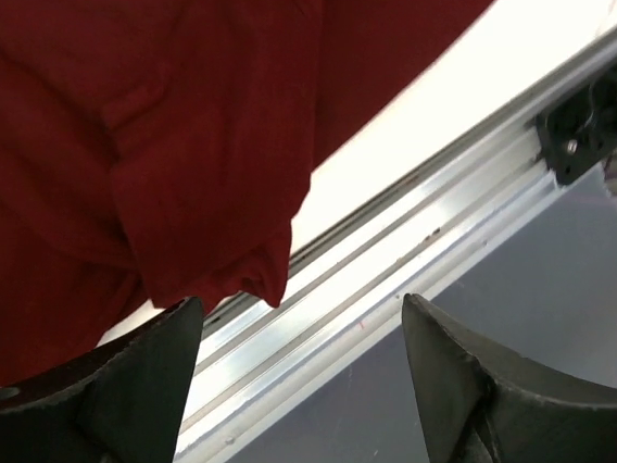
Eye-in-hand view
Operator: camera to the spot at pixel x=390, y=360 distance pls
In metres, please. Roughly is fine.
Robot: about 0.34 m
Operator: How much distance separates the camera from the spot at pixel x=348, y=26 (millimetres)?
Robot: about 252 mm
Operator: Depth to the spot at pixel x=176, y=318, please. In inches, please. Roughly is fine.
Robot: about 5 in
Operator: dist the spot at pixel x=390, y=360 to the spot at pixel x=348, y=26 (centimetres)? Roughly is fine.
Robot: about 24 cm
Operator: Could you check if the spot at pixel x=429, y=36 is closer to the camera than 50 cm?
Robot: yes
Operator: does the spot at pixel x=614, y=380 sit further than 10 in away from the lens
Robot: yes
